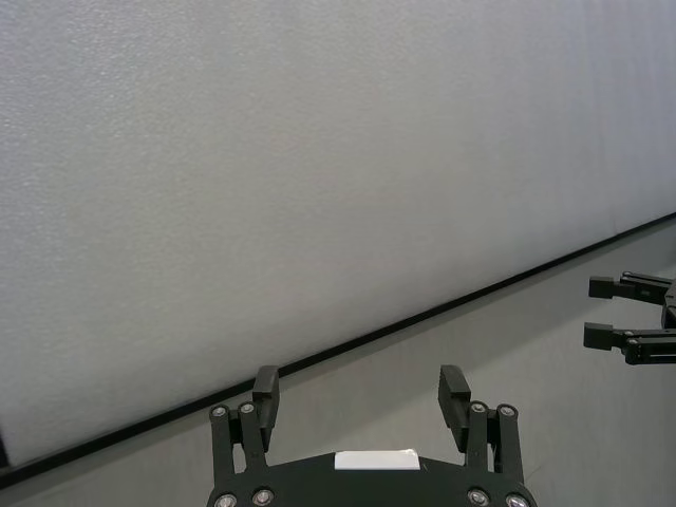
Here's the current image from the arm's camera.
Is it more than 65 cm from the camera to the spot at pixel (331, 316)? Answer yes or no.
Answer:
No.
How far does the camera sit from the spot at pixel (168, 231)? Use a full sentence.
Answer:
From the viewpoint of this photo, the spot at pixel (168, 231) is 40.6 cm away.
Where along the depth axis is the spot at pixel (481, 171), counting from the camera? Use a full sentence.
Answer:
Along the camera's viewing axis, the spot at pixel (481, 171) is 66.4 cm out.
